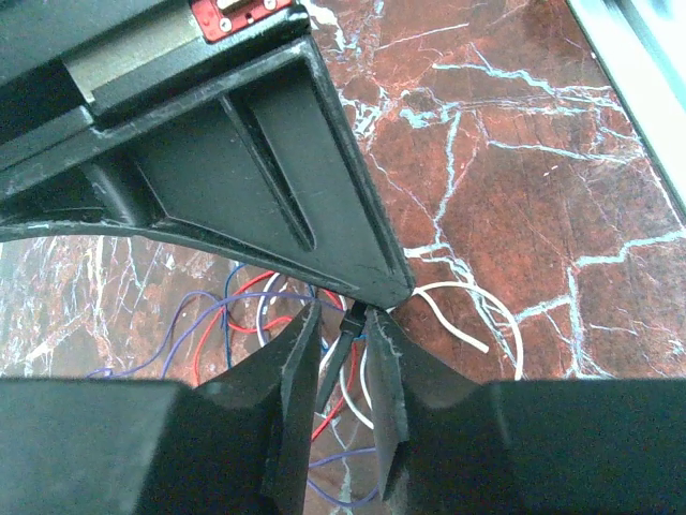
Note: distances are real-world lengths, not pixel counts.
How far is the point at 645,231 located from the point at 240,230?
153 millimetres

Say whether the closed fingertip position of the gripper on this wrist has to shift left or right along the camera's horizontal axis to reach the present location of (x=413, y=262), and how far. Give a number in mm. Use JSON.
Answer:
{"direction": "right", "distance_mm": 42}

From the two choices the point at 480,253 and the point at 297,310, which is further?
the point at 297,310

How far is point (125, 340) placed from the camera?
35.1cm

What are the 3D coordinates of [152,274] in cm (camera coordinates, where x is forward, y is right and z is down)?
(35.1, -16.1, 1.3)

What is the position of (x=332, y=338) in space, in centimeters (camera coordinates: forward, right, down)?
(23.3, -0.6, 4.4)

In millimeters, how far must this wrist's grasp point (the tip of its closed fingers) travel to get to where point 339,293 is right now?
23

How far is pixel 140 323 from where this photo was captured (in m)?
0.344

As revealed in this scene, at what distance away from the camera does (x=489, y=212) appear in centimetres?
19.9

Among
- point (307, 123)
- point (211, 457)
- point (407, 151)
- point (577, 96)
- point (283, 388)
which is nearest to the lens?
point (211, 457)

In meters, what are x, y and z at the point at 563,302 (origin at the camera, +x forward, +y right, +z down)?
(0.172, 0.091, 0.018)

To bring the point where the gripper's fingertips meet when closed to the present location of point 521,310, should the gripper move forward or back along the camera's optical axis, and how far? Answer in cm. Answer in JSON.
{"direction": "forward", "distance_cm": 3.1}

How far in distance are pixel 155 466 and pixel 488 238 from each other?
0.184m

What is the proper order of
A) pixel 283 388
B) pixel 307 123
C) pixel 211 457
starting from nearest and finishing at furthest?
1. pixel 211 457
2. pixel 283 388
3. pixel 307 123

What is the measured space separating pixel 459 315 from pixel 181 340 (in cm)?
20.9

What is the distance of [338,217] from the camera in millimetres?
118

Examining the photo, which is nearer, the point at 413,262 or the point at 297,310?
the point at 413,262

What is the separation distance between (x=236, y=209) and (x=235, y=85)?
3.5 centimetres

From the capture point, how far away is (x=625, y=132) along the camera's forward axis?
0.173 meters

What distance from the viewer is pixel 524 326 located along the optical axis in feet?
0.586

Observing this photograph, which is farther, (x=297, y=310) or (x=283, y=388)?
(x=297, y=310)

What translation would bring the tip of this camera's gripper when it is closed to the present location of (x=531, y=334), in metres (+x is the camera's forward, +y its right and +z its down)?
(0.027, 0.085, 0.014)

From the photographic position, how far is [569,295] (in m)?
0.171

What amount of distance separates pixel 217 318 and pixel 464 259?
6.97 inches

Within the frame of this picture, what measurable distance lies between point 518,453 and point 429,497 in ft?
0.117

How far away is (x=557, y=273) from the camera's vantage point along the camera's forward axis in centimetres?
17.6

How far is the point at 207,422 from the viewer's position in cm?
4.5
